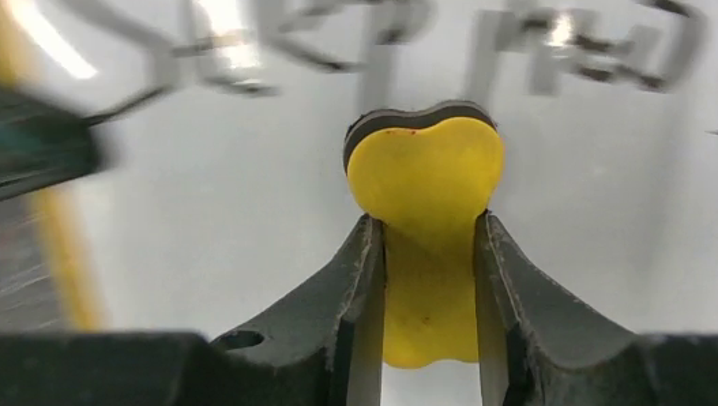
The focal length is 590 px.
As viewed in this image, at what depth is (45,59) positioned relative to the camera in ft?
0.459

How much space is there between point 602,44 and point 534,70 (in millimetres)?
19

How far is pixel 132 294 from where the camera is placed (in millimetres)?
169

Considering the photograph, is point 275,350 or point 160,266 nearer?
point 275,350

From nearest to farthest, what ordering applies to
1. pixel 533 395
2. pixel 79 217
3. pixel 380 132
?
pixel 533 395
pixel 380 132
pixel 79 217

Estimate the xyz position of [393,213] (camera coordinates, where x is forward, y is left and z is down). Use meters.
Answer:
(0.139, -0.008, 0.002)

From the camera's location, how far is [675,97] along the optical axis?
0.147 meters

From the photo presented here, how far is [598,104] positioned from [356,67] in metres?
0.064

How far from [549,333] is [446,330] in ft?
0.257

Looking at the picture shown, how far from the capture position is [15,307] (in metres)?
0.252

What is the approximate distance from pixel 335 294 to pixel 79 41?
0.290 ft

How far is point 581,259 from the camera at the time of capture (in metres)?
0.169

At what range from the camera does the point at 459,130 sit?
0.131 m

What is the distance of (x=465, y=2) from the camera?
5.31 inches

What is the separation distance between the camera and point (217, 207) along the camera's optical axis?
0.158 metres

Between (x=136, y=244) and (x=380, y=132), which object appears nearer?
(x=380, y=132)

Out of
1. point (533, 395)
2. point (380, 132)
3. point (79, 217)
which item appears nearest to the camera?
point (533, 395)

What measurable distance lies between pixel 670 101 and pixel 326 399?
0.130m

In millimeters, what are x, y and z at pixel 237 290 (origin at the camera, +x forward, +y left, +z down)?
(170, 32, 24)

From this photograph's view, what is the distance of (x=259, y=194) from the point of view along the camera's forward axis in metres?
0.157

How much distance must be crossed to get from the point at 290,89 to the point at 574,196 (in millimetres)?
82

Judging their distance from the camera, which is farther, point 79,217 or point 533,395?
point 79,217

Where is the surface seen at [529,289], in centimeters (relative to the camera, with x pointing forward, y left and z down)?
(9.5, -2.8, 1.4)
